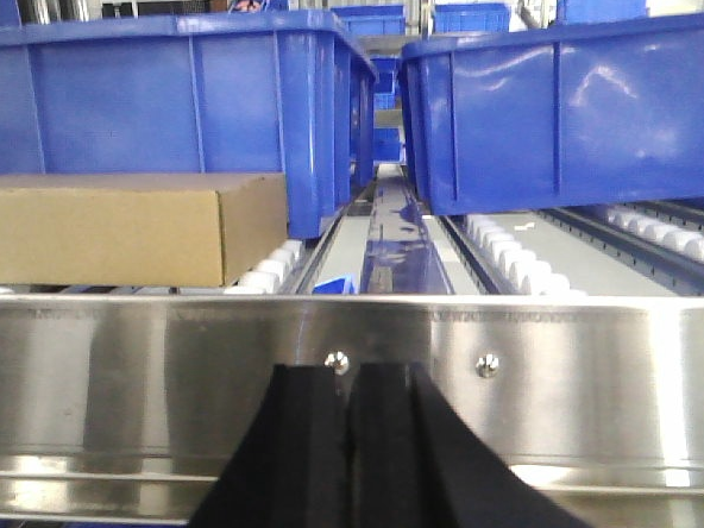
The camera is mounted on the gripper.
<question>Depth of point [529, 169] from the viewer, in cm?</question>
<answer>roughly 61.0 centimeters</answer>
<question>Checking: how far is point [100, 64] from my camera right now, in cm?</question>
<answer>roughly 46.8 centimeters</answer>
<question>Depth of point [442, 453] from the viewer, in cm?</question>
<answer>roughly 8.3 centimeters</answer>
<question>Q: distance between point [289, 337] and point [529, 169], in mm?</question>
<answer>roughly 446 millimeters</answer>
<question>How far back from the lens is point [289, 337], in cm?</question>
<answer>roughly 23.7 centimeters</answer>
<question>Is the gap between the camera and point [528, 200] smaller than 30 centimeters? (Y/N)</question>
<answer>N</answer>
